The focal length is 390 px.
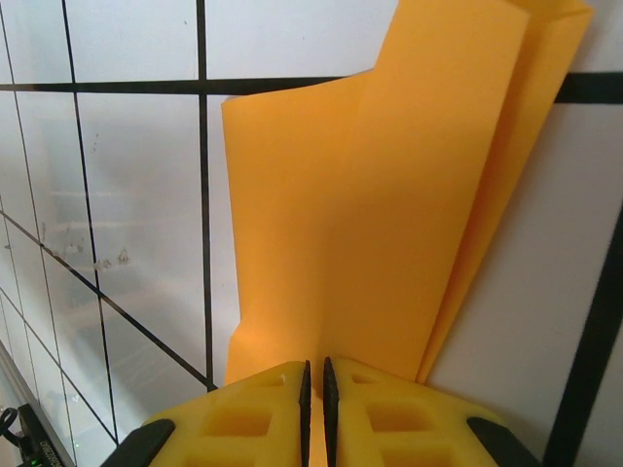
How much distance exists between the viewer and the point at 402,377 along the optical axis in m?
0.078

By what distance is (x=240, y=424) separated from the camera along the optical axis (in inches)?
2.84

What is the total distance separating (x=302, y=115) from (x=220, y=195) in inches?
1.56

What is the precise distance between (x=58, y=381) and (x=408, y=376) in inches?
13.06

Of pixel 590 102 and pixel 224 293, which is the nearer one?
pixel 590 102

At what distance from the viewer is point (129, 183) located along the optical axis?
0.491 feet

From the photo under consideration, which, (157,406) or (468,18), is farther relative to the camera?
(157,406)

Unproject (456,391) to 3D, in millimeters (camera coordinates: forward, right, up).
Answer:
(73, 28, -29)

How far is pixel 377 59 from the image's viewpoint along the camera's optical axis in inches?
2.70

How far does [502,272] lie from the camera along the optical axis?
0.063m

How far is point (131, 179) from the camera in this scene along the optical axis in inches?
5.82

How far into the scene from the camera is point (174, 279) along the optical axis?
0.140 metres

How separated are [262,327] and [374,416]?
45 millimetres

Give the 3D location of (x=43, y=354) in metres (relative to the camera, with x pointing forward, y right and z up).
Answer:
(0.327, -0.230, -0.101)

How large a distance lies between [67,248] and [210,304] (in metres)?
0.144

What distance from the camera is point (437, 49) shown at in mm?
61

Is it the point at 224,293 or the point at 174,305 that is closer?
the point at 224,293

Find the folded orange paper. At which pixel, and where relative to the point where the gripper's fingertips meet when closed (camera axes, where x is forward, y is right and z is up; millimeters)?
(371, 195), offset (-19, 10, 43)
